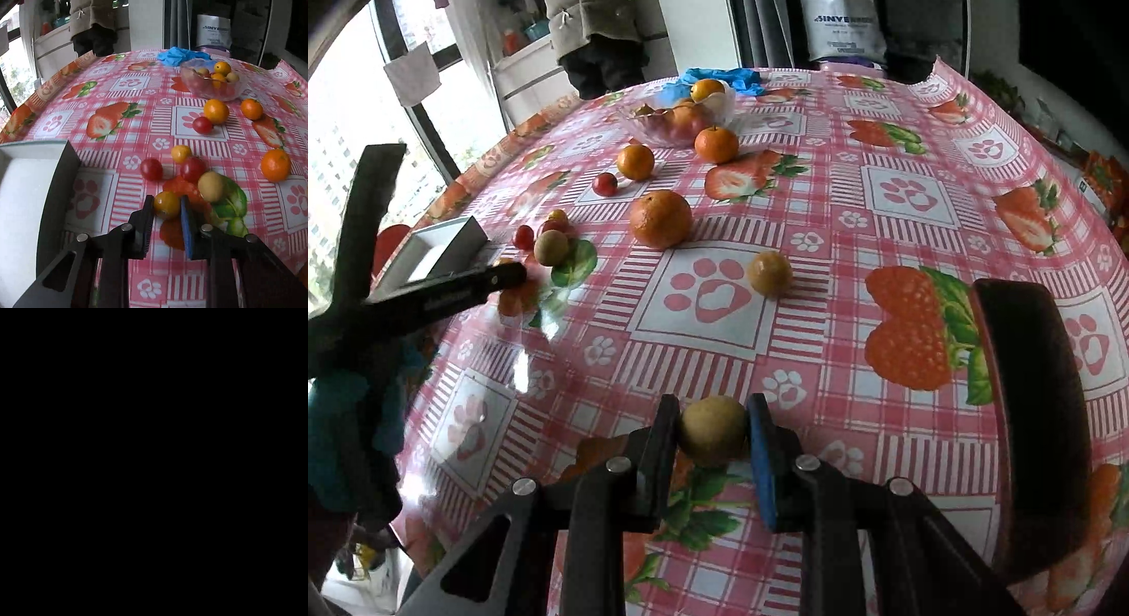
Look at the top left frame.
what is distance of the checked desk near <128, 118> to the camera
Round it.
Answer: 0.21 meters
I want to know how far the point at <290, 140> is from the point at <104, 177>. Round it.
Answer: 0.29 meters
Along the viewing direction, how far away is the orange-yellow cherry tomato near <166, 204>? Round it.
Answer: 0.11 meters
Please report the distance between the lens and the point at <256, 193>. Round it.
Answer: 0.12 meters
